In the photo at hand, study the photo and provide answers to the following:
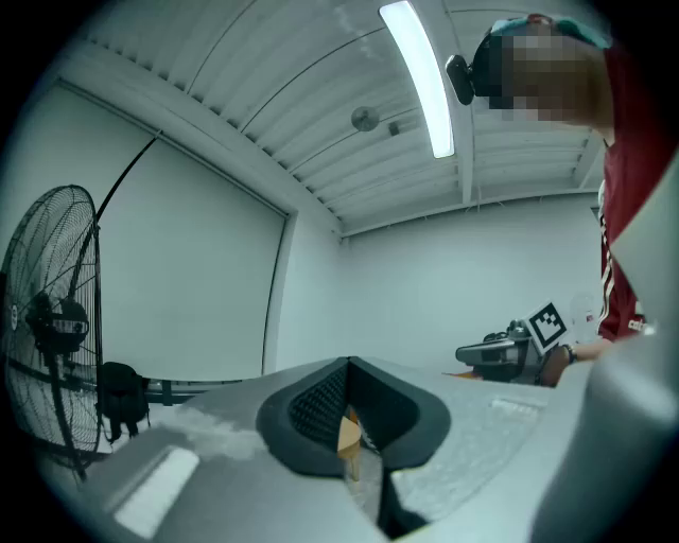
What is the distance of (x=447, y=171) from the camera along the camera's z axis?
148.1 cm

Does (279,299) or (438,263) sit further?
(438,263)

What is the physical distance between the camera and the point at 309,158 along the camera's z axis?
1.520m

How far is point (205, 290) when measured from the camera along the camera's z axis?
3.612 feet

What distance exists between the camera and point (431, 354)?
62.29 inches

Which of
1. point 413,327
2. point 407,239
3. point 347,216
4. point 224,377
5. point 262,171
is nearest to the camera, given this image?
point 224,377

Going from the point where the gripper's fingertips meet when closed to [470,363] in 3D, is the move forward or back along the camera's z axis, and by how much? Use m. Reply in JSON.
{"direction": "forward", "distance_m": 0.104}

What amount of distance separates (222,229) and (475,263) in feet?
9.101

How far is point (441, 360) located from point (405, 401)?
6.598 ft

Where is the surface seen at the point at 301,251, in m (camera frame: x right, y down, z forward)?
(-0.502, -0.264, 1.885)

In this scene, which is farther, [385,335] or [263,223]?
[385,335]

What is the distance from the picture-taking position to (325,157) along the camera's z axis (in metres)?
1.518

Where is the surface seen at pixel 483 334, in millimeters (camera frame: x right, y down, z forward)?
(1525, 666, 1350)

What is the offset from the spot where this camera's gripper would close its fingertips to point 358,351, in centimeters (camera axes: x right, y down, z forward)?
(19.2, 101.1, 193.6)

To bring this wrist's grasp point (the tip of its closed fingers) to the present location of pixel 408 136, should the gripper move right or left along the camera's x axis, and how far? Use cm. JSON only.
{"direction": "right", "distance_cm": 62.7}

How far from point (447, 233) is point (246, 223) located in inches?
95.72

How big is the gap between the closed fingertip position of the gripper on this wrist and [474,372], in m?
0.273

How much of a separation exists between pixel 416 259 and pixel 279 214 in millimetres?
1875

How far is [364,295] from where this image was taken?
2252 mm

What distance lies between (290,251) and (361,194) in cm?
120.1

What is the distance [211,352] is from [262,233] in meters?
1.298

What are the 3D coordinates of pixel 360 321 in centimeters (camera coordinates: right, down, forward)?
(23.4, 67.3, 216.4)

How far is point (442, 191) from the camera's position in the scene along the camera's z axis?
1770 millimetres

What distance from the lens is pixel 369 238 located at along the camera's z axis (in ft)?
8.179

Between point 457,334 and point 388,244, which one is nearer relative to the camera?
point 457,334

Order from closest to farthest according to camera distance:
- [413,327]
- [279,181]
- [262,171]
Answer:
[262,171] < [279,181] < [413,327]

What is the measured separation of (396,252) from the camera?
2.187 m
